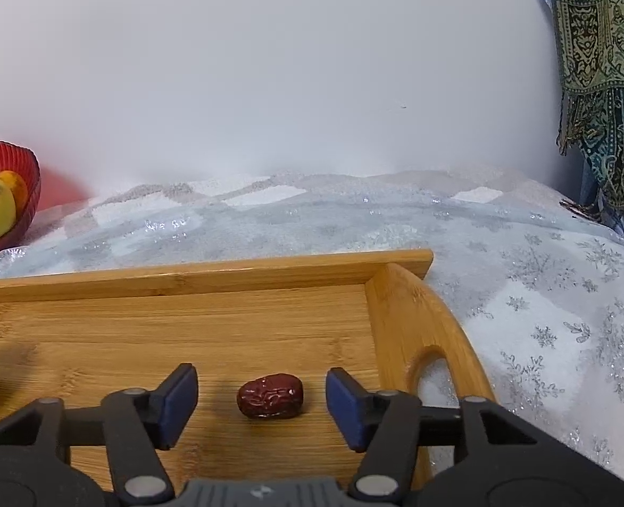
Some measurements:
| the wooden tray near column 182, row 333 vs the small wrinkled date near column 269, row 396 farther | the wooden tray |
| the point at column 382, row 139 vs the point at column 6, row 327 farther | the point at column 382, row 139 |
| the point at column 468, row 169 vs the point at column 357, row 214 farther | the point at column 468, row 169 |
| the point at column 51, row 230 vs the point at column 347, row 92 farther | the point at column 347, row 92 |
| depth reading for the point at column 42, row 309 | 24 centimetres |
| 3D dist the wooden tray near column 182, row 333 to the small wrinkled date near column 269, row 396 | 8 centimetres |
